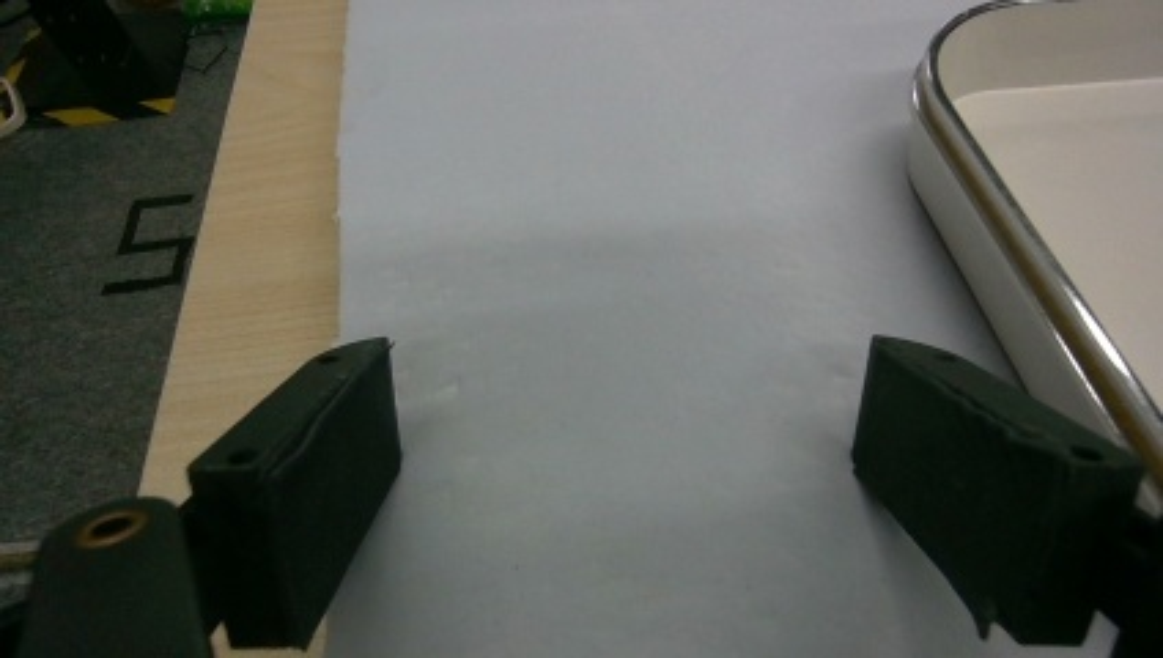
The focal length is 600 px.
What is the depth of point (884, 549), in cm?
9.8
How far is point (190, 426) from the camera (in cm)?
12.7
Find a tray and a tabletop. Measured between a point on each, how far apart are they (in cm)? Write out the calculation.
Tray: pixel (1024, 259), depth ~ 9.8 cm
Tabletop: pixel (618, 206), depth ~ 13.7 cm
Gap across the image ~ 6.7 cm
Depth gap = 13.7 - 9.8 = 3.9 cm
Total distance = sqrt(gap across the image**2 + depth gap**2) = sqrt(6.7**2 + 3.9**2) = 7.8 cm
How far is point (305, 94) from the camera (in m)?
0.182
